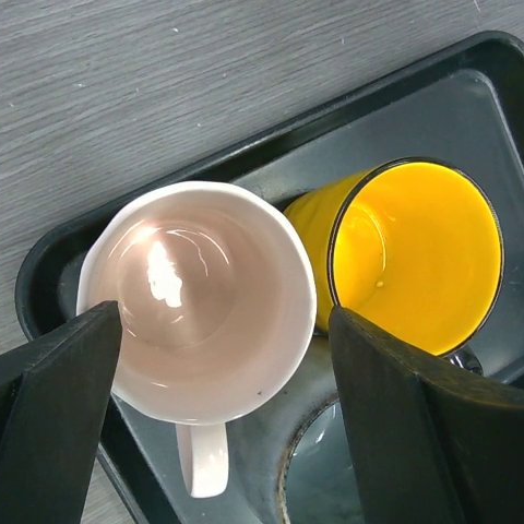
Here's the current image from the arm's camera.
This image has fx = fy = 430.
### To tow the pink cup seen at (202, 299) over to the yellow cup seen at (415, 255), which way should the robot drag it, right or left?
right

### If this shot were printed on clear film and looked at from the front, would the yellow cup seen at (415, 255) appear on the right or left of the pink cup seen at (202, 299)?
right

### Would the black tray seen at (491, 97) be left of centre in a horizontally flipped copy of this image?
yes

